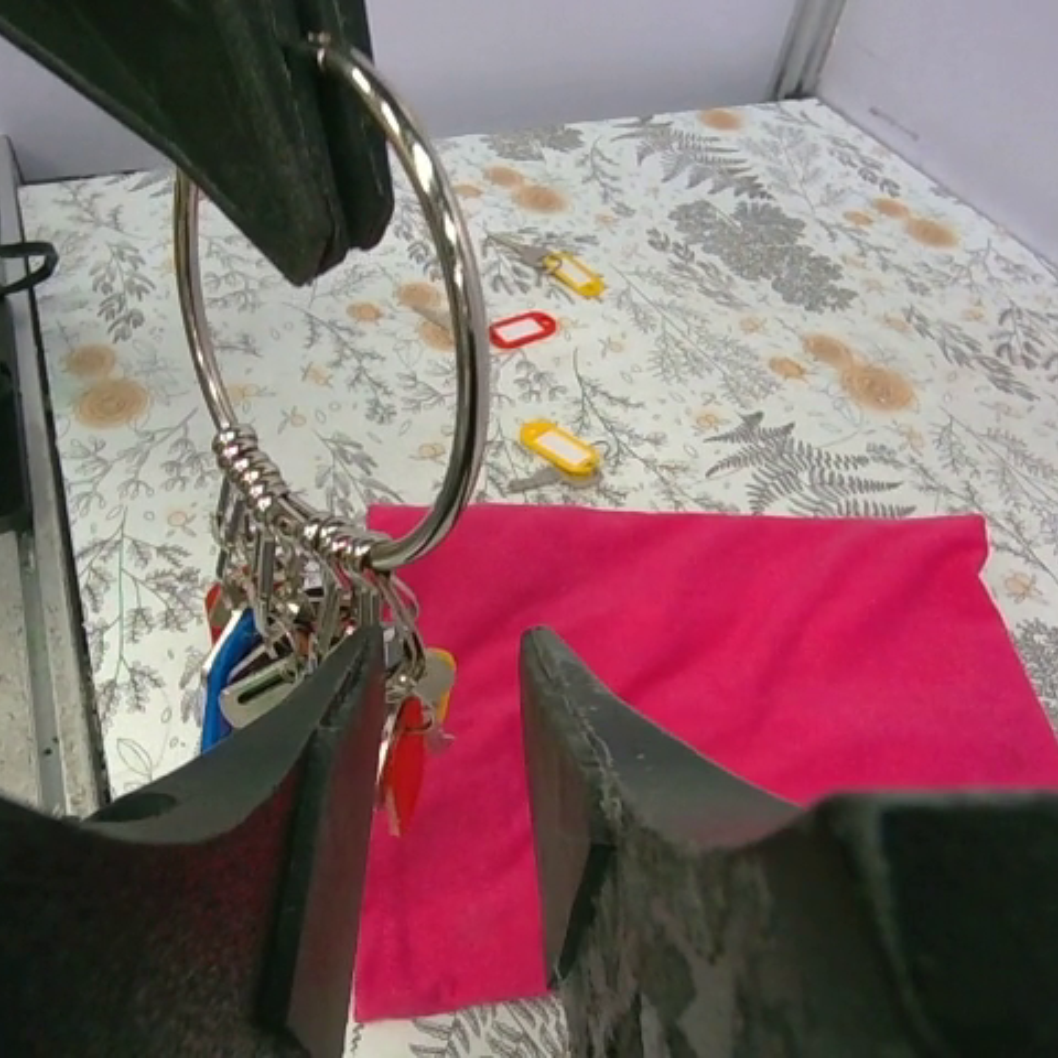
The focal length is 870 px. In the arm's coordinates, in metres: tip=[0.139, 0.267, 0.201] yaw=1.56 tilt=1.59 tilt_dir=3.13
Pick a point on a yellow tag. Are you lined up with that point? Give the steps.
Yellow tag: at (545, 439)
Spot straight below the gripper: (426, 956)
Gap right in the picture ≈ 0.058 m
Gap up in the picture ≈ 0.266 m
Picture right, in the arm's axes = (cos(yaw), sin(yaw)) = (cos(1.56), sin(1.56)) = (0.011, 1.000)
Picture up, in the arm's axes = (-sin(yaw), cos(yaw)) = (-1.000, 0.011)
Move = gap right × picture right + gap up × picture up = 0.058 × (0.011, 1.000) + 0.266 × (-1.000, 0.011) = (-0.265, 0.061) m
Target = tip + move = (0.139, 0.267) + (-0.265, 0.061) = (-0.126, 0.328) m
Length of the move = √((-0.265)² + 0.061²) = 0.272 m
Lined up (within 0.02 m)? 0.272 ≥ 0.02, so no
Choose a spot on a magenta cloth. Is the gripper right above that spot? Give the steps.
Magenta cloth: at (829, 655)
Spot straight below the gripper: (426, 956)
Gap right in the picture ≈ 0.172 m
Gap up in the picture ≈ 0.124 m
Picture right, in the arm's axes = (cos(yaw), sin(yaw)) = (cos(1.56), sin(1.56)) = (0.011, 1.000)
Picture up, in the arm's axes = (-sin(yaw), cos(yaw)) = (-1.000, 0.011)
Move = gap right × picture right + gap up × picture up = 0.172 × (0.011, 1.000) + 0.124 × (-1.000, 0.011) = (-0.122, 0.173) m
Target = tip + move = (0.139, 0.267) + (-0.122, 0.173) = (0.017, 0.440) m
Length of the move = √((-0.122)² + 0.173²) = 0.212 m
Lined up (within 0.02 m)? 0.212 ≥ 0.02, so no
